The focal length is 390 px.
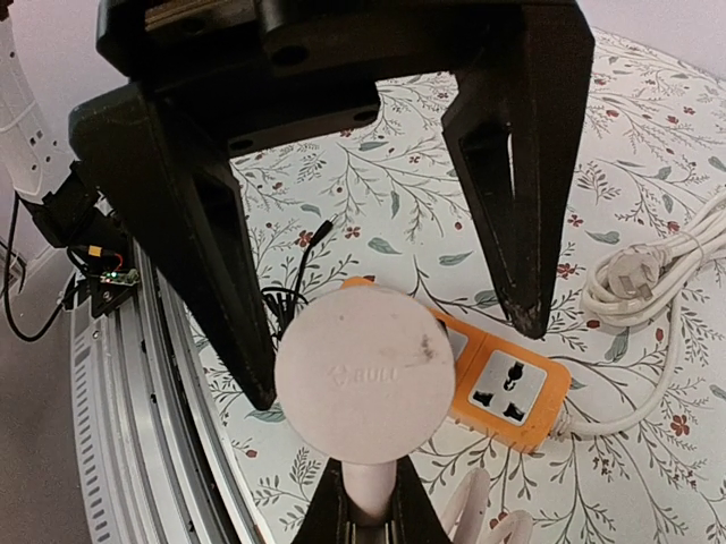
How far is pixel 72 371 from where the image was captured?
1.102 ft

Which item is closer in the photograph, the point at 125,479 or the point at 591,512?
the point at 591,512

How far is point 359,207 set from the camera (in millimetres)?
351

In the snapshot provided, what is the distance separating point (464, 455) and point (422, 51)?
0.676ft

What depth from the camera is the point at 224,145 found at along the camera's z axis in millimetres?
107

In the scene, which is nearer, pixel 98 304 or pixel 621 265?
pixel 621 265

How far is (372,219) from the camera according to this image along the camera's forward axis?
337mm

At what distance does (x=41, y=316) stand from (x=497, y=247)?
1.974ft

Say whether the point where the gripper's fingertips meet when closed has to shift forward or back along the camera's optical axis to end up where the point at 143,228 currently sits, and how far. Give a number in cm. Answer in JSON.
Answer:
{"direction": "back", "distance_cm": 2.6}

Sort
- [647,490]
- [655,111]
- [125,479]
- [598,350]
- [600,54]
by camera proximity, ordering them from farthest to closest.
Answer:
[600,54] > [655,111] > [125,479] > [598,350] > [647,490]

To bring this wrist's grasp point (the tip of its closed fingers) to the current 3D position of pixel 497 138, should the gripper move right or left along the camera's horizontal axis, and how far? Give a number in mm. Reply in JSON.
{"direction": "right", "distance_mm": 40}

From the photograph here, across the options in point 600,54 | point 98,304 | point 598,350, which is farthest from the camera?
point 600,54

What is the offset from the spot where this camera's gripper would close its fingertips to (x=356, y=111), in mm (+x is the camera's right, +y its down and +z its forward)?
(-4, -101, 18)

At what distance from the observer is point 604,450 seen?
0.177 metres

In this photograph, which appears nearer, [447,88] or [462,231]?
[462,231]

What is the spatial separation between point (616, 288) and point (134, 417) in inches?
15.19

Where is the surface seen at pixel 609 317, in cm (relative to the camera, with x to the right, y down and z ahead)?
(15.5, 3.0, 21.0)

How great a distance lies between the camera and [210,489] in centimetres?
23.2

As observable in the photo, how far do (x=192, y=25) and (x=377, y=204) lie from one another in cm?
28.6

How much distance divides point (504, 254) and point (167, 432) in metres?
0.288

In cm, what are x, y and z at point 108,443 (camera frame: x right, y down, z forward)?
(-22.9, 15.6, 26.9)

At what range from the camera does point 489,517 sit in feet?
0.579

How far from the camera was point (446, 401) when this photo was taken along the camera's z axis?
0.071m

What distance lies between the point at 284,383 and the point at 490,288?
21.7 cm

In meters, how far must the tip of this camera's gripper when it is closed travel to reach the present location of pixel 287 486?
0.161

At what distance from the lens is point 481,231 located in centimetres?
11.3

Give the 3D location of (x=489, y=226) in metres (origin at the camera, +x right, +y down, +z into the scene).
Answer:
(0.036, -0.013, 0.108)
